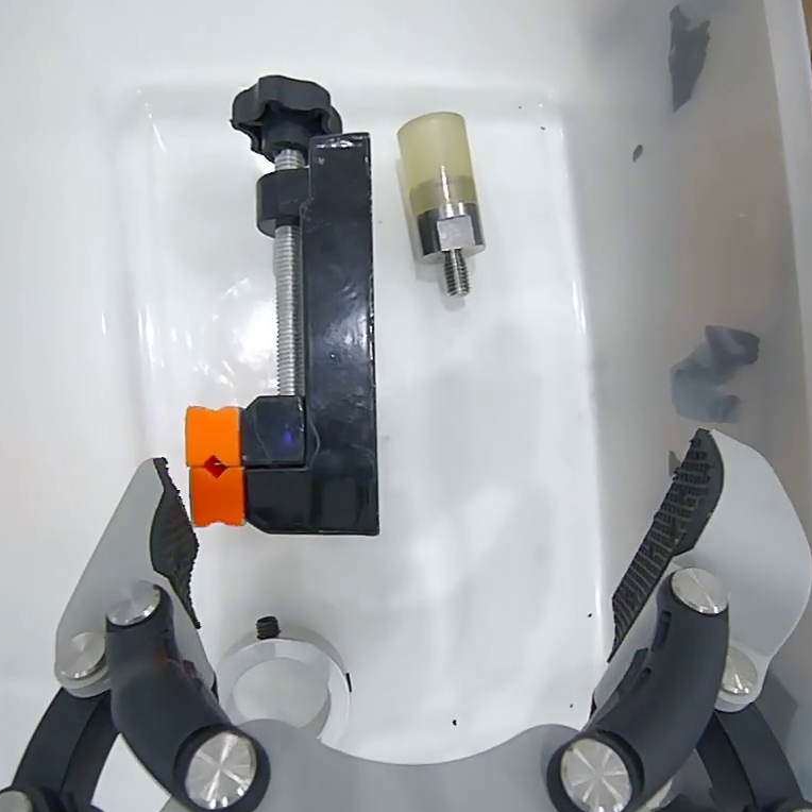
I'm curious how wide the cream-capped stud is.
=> ~2.7cm.
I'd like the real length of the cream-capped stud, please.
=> ~6.5cm.
